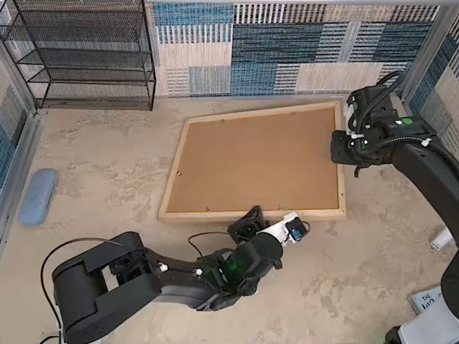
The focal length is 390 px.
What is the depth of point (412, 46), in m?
1.145
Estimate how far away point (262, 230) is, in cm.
77.2
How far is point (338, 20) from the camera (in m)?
1.079
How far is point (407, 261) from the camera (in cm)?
90.3
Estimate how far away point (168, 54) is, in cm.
115.2
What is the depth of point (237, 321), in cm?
82.3
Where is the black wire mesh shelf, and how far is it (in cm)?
(75, 50), 112.1 cm
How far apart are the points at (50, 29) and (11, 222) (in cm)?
51.9
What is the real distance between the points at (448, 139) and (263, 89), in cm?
54.3
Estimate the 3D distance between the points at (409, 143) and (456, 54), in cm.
61.0
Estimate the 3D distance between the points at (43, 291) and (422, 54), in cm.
113.0
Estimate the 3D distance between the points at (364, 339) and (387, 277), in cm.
15.1
